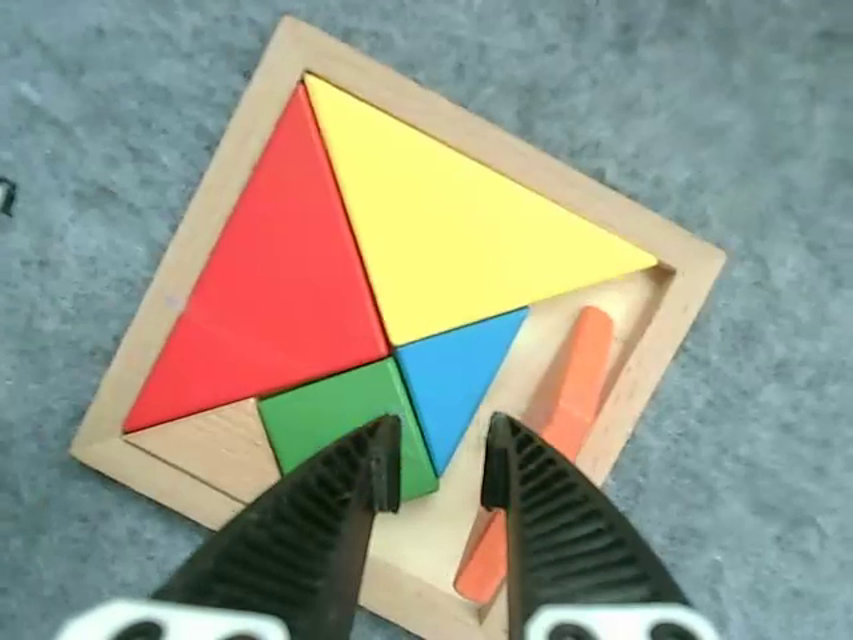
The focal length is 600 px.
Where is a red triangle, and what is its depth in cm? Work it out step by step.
Location: (267, 294)
Opposite edges: (210, 256), (388, 346)
Size in the image = √((388 - 210)² + (346 - 256)²) = 199 px
Physical size ≈ 4.9 cm
Distance from the camera = focal length · physical size / size in the image = 600 · 4.9 / 199 = 14.8 cm
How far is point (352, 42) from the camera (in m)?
0.153
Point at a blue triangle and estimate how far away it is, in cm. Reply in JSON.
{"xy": [452, 374], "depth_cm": 14.8}
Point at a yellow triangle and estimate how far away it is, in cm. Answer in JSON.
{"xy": [452, 227], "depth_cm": 14.6}
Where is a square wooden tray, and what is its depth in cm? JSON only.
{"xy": [195, 238], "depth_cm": 14.6}
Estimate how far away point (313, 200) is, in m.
0.145
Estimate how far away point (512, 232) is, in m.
0.146
